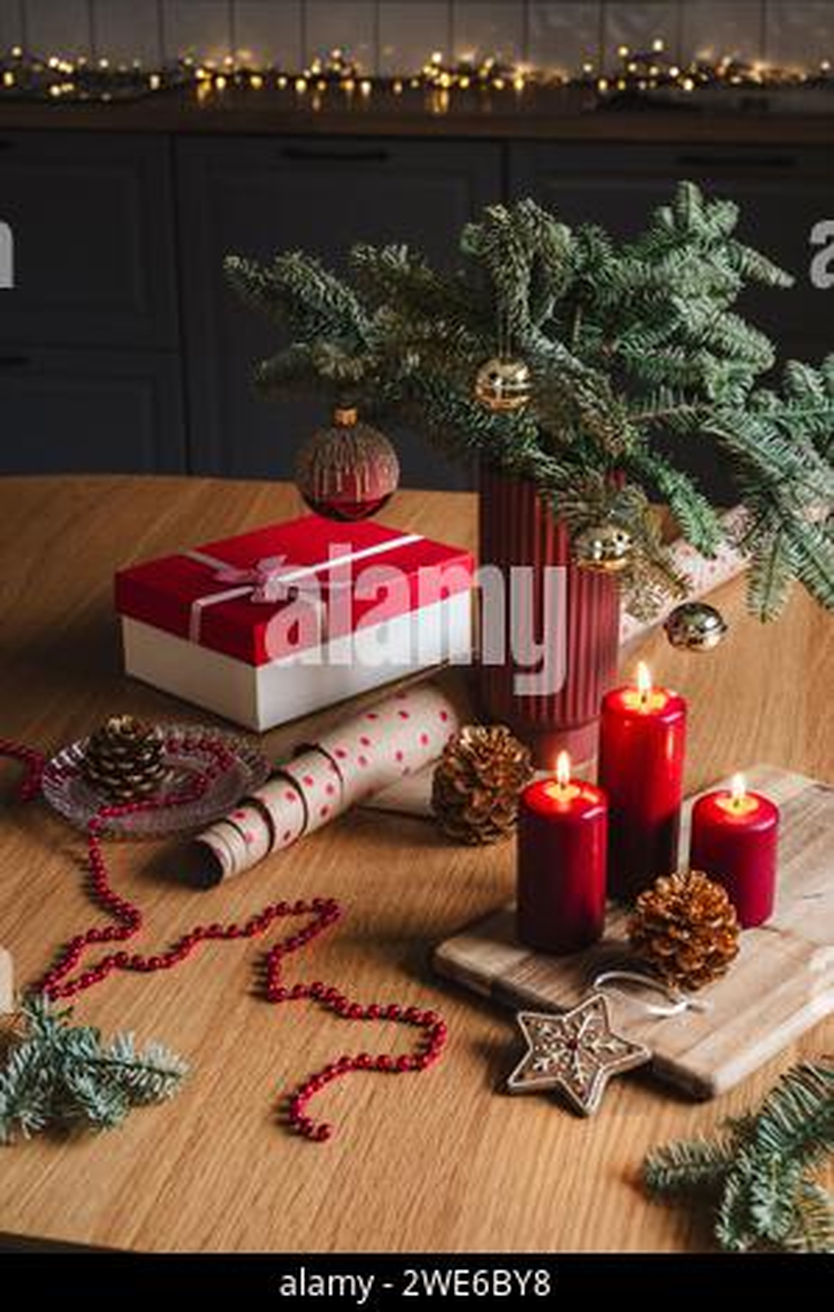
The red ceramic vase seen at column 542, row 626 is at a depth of 192.4 cm.
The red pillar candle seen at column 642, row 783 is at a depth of 175.7 cm.
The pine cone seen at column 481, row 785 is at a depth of 184.2 cm.
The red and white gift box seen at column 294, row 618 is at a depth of 199.4 cm.
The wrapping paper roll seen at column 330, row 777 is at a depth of 187.4 cm.
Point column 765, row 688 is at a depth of 207.1 cm.
